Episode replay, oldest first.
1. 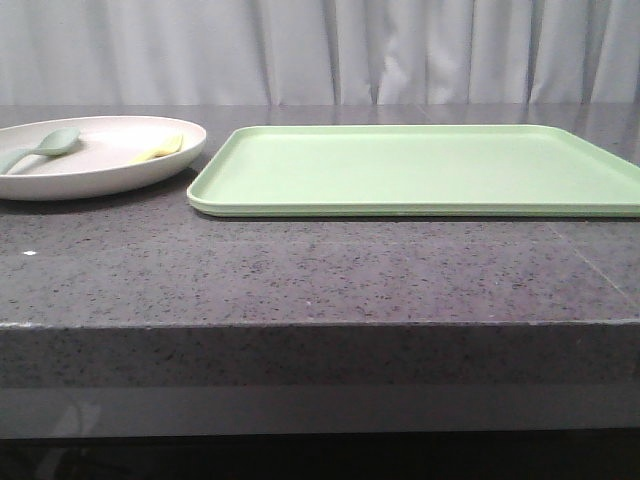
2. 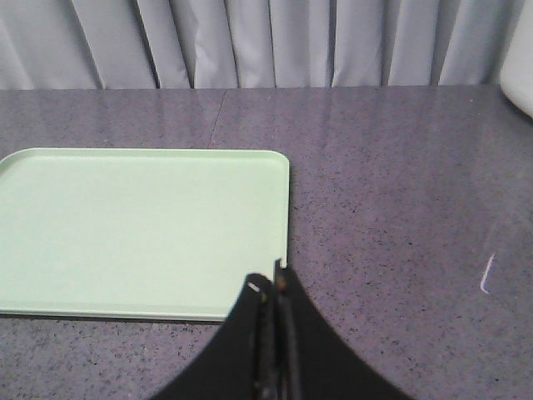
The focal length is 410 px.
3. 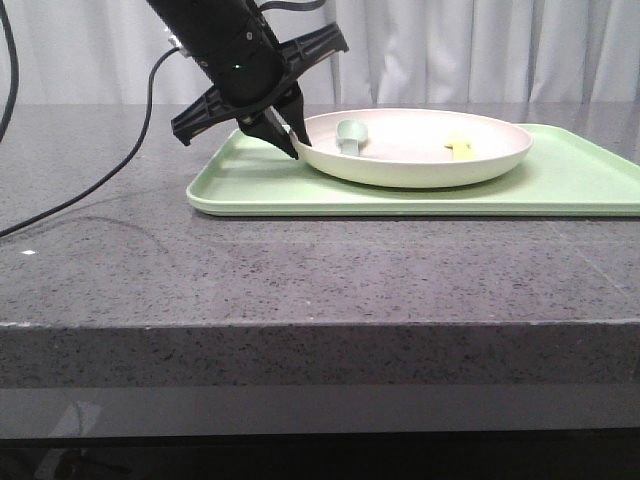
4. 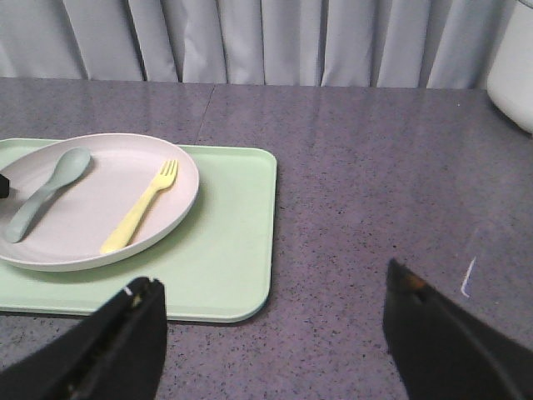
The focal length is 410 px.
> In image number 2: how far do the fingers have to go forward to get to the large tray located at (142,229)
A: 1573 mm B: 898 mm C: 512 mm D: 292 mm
D
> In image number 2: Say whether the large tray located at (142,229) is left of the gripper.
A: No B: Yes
B
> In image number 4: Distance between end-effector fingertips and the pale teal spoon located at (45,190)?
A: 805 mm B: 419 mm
B
